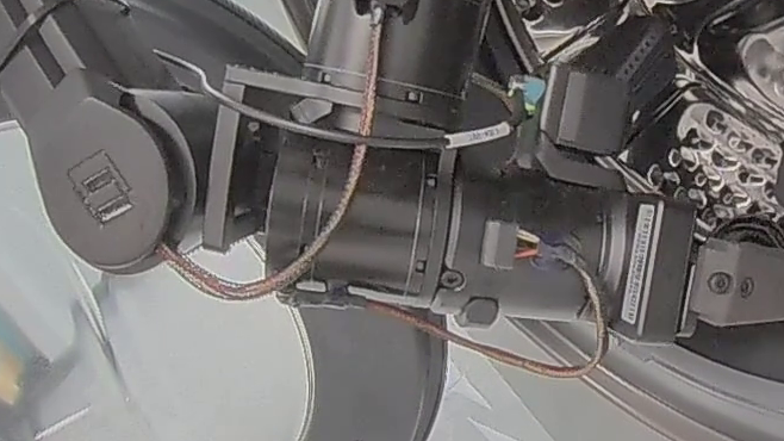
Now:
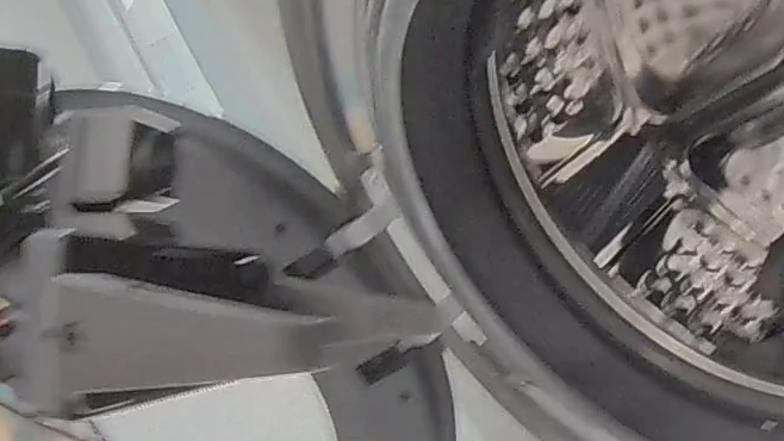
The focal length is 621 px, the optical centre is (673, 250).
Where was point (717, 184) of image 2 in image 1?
[731, 72]
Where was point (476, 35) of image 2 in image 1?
out of view
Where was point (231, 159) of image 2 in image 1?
[184, 21]
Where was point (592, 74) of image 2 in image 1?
out of view
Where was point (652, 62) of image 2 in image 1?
out of view
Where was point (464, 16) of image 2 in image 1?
out of view
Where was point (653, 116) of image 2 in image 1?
out of view
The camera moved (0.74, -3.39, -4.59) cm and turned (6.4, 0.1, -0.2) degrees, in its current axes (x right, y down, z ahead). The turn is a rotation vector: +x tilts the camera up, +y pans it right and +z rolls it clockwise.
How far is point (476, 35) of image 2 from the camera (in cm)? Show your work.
Same point in image 1: out of view, so can't triangulate
Estimated depth ≈ 29.6 cm
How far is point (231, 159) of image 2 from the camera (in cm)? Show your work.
Same point in image 1: (184, 21)
Lens distortion: too large to triangulate
Estimated depth ≈ 30.1 cm
